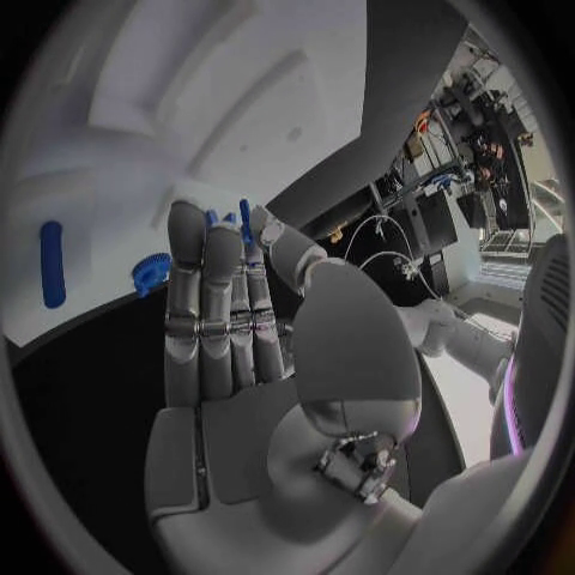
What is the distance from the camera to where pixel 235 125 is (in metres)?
0.088

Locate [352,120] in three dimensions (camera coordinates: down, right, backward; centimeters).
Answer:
(-15.6, 8.1, -13.9)

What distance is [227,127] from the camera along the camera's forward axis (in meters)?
0.088

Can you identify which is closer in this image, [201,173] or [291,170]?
[201,173]

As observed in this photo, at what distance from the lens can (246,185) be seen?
17.2 cm

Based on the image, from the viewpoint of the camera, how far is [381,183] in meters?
1.518

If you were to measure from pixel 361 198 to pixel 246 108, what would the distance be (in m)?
1.271

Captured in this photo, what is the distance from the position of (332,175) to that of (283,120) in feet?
0.735

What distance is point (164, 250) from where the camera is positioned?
186 millimetres

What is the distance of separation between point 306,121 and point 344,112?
0.048 metres

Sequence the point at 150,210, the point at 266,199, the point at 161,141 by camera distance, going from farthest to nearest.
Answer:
the point at 266,199
the point at 150,210
the point at 161,141

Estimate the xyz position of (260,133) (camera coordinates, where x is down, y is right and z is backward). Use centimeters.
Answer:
(-10.0, -1.8, -10.8)

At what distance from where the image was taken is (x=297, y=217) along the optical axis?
1.602ft

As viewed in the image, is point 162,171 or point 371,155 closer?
point 162,171

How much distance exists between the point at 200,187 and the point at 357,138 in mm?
226

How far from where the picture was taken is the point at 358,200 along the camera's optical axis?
110.5cm

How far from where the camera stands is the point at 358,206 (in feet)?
3.726

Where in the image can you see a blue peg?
(50, 265)
